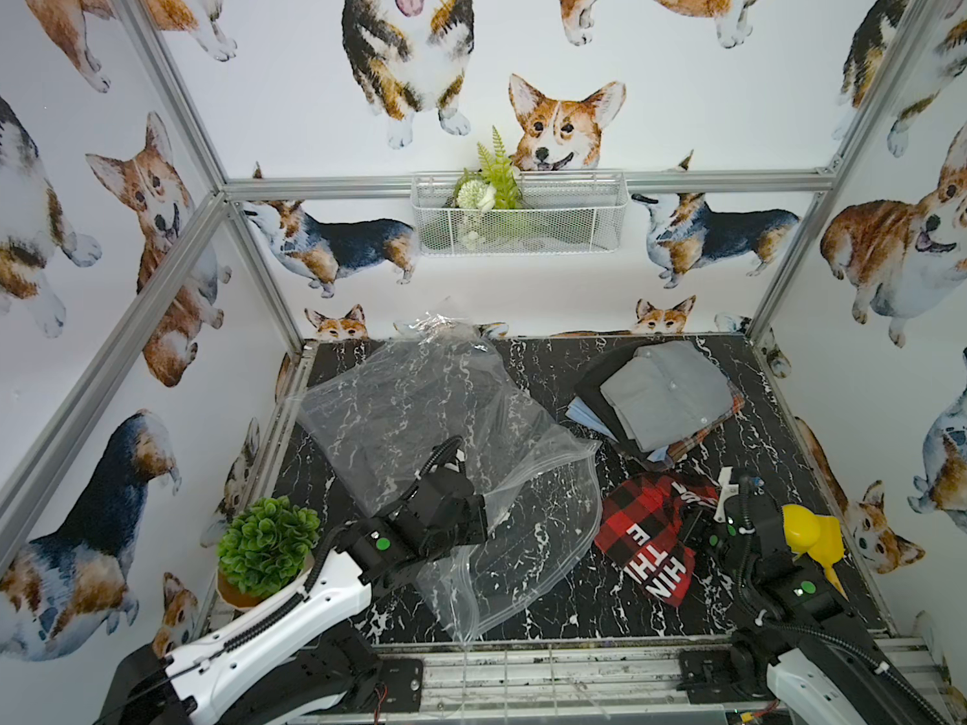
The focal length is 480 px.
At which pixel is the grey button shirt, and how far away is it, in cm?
(660, 395), 96.6 cm
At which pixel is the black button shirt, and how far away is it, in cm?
(584, 363), 119.6 cm
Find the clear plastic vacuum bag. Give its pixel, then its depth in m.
(385, 405), 1.116 m
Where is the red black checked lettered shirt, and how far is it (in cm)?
(638, 527), 88.0 cm
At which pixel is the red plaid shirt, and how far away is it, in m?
(678, 451), 1.012 m
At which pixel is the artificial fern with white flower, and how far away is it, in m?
(491, 189), 0.832 m
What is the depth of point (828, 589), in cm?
57.6
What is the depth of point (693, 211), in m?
1.028
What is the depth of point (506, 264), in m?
1.117
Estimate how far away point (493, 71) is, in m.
0.819
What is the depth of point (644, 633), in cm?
80.7
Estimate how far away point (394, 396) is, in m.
1.134
